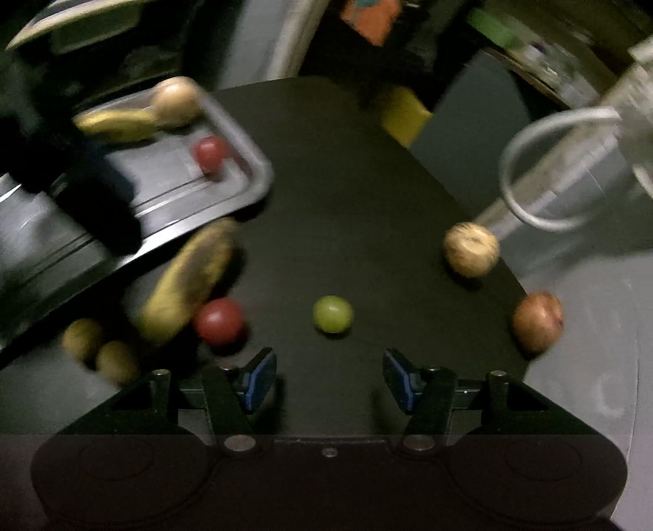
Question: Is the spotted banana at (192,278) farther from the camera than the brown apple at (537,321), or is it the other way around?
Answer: The brown apple lies farther out.

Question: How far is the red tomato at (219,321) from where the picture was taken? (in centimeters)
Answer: Around 16.8 centimeters.

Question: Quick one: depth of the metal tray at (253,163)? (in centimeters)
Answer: Looks like 24.1 centimeters.

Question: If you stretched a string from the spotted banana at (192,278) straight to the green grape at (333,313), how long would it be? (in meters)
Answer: roughly 0.093 meters

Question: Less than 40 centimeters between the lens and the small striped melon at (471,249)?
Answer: yes

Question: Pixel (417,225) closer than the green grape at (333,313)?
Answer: no

